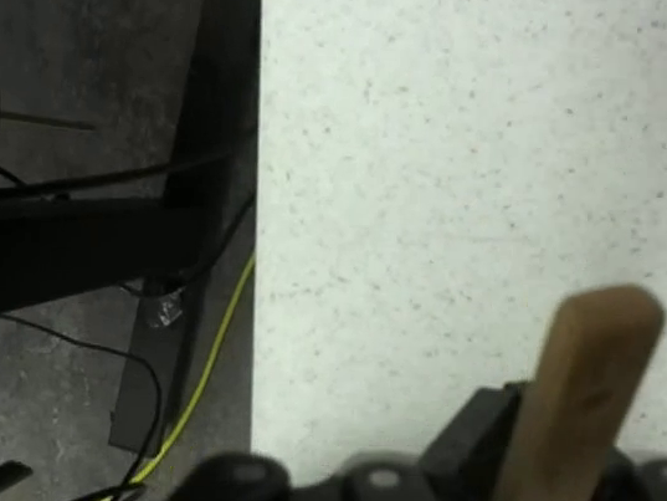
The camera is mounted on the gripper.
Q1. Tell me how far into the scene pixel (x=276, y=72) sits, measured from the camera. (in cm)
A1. The camera is 32.5 cm from pixel (x=276, y=72).

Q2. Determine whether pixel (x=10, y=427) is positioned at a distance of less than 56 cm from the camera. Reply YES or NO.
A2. NO

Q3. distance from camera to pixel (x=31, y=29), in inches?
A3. Close to 47.9 in.

